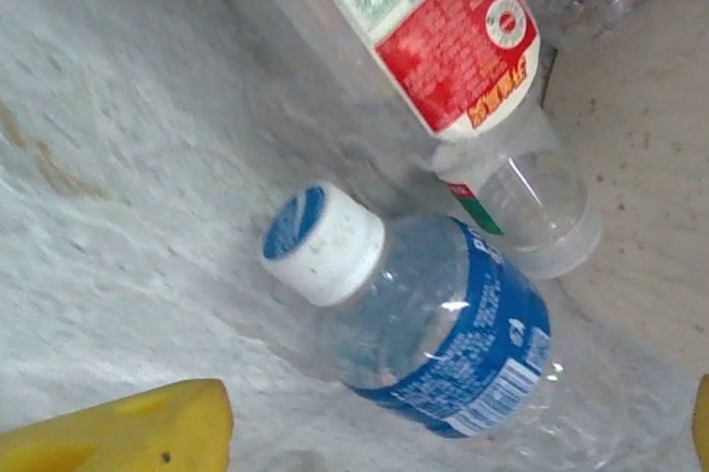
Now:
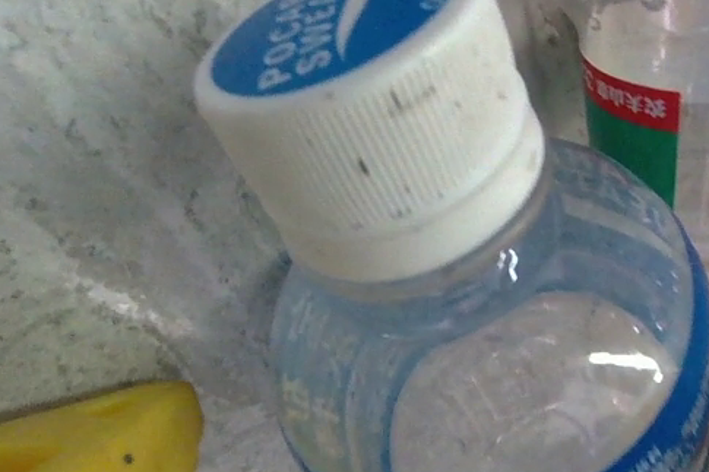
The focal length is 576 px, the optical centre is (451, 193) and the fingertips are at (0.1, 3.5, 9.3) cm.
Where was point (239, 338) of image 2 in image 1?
[313, 347]
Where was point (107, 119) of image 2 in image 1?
[231, 271]
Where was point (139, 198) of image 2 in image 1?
[252, 298]
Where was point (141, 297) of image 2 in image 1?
[265, 339]
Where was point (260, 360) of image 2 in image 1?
[327, 355]
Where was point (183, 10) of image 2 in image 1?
[246, 220]
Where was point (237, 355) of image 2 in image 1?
[316, 356]
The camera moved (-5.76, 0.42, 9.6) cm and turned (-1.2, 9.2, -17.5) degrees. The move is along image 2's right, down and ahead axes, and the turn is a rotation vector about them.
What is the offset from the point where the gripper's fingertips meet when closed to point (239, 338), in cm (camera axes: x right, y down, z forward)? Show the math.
Match in image 1: (313, 347)
Lens distortion: small
With the camera's turn undone = (313, 347) rotated by (1.2, -9.2, 17.5) degrees = (171, 277)
Parallax in x = 171 - 239 = -68 px
Pixels from centre = 171 - 451 = -280 px
Depth = (focal length * move right - pixels from centre * move ahead) / parallax = (576 * (-5.76) - (-280) * 9.6) / (-68) = (-3317.76 - (-2688)) / (-68) = -629.76 / (-68) = 9.3 cm
Right of the camera = (x - centre x) * depth / focal length = (239 - 451) * 9.3 / 576 = -3.4 cm
Down from the camera = (y - centre y) * depth / focal length = (338 - 193) * 9.3 / 576 = 2.3 cm
Offset = (right, down, depth) - fingertips = (-3.4, 2.3, 9.3) - (0.1, 3.5, 9.3) = (-3.5, -1.2, 0.0) cm
If I closed now, would that point be between the fingertips? maybe
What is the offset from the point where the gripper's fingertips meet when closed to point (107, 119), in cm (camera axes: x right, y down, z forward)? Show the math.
Match in image 1: (231, 271)
Lens distortion: small
With the camera's turn undone = (231, 271) rotated by (1.2, -9.2, 17.5) degrees = (106, 175)
Parallax in y = 175 - 119 = 56 px
Pixels from centre = 175 - 193 = -18 px
Depth = (focal length * move down - pixels from centre * move ahead) / parallax = (576 * 0.42 - (-18) * 9.6) / 56 = (241.92 - (-172.8)) / 56 = 414.72 / 56 = 7.4 cm
Right of the camera = (x - centre x) * depth / focal length = (107 - 451) * 7.4 / 576 = -4.4 cm
Down from the camera = (y - centre y) * depth / focal length = (119 - 193) * 7.4 / 576 = -1.0 cm
Offset = (right, down, depth) - fingertips = (-4.4, -1.0, 7.4) - (0.1, 3.5, 9.3) = (-4.5, -4.5, -1.9) cm
If I closed now, would that point be between the fingertips? no
